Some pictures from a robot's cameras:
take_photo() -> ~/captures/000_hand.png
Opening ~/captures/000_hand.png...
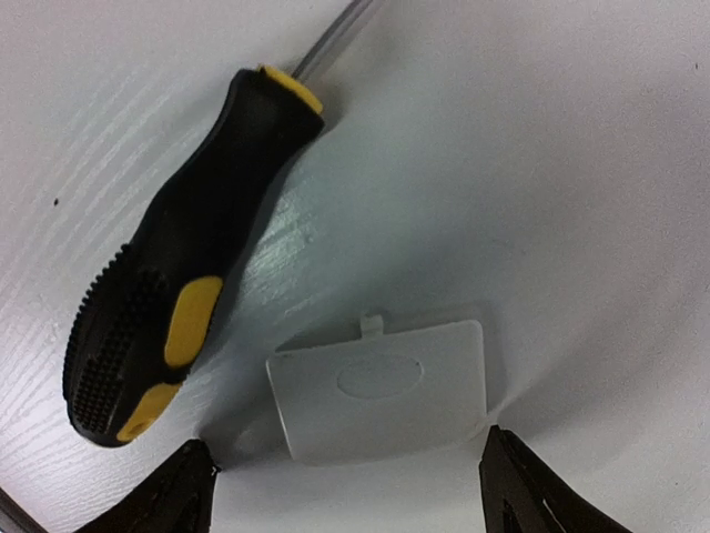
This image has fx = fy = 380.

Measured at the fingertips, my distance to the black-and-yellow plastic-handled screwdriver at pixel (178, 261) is 0.069 m.
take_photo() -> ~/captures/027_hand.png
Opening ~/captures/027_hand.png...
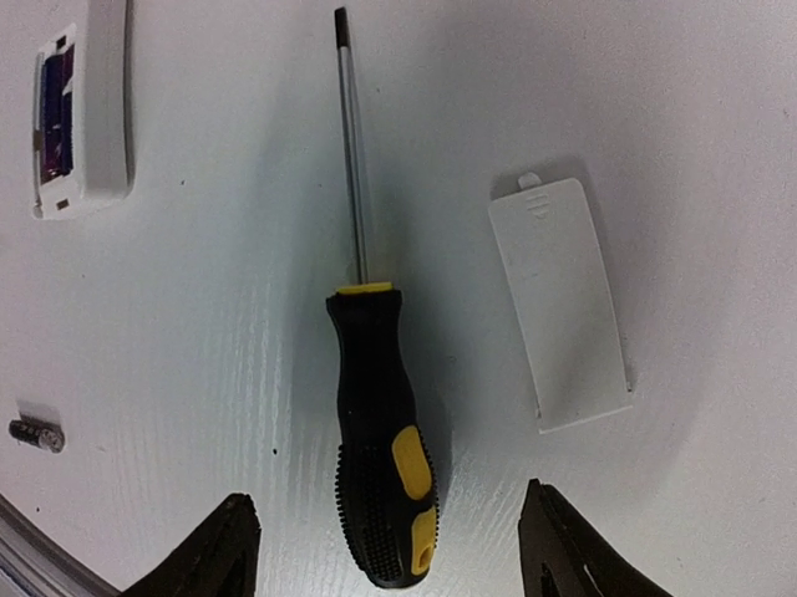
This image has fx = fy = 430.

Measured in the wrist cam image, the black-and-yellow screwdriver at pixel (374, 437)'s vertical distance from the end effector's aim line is 0.017 m up.
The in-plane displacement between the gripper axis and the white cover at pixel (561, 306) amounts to 0.043 m to the right and 0.042 m up.
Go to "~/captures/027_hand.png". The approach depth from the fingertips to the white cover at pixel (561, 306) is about 0.028 m.
